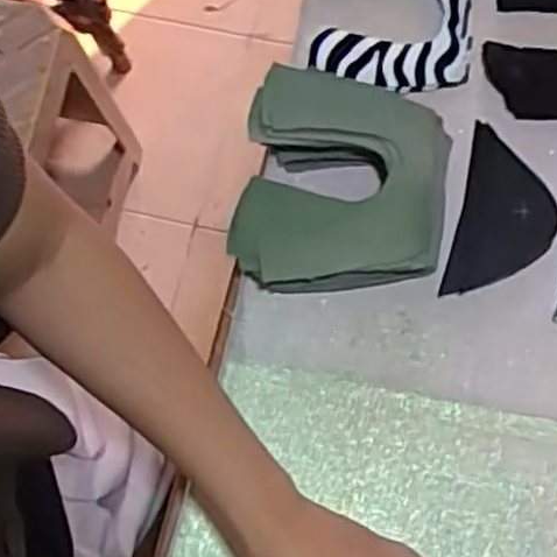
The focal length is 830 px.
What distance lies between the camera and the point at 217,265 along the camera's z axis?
1.404m

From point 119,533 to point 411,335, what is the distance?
0.249m

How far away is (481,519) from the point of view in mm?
544

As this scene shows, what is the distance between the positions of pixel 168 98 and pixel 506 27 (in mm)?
933

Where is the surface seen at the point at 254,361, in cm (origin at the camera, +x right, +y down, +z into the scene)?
(-1.7, 5.9, 58.5)

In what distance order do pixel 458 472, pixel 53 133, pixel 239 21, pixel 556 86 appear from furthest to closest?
1. pixel 239 21
2. pixel 53 133
3. pixel 556 86
4. pixel 458 472

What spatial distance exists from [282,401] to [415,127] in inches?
8.82

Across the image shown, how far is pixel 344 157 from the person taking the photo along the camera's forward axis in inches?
24.81

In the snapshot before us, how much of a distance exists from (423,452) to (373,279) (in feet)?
0.410

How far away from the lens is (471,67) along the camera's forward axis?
0.673m

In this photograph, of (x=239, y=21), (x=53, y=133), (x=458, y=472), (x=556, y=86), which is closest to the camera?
(x=458, y=472)

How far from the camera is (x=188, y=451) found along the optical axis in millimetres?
444

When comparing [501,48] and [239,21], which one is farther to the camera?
[239,21]

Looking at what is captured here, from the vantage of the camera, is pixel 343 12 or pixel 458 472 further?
pixel 343 12

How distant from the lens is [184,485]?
0.550 metres

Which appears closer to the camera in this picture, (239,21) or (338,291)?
(338,291)

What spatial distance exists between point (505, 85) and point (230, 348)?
12.02 inches

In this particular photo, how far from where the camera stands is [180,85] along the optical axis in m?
1.543

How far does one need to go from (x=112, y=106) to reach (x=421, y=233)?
0.930 meters

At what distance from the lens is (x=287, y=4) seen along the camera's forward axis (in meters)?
1.581

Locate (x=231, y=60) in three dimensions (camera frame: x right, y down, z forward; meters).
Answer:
(-0.088, -0.405, 1.555)

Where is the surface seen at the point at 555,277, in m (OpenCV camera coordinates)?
(0.200, 0.000, 0.600)

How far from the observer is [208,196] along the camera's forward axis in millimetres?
1434
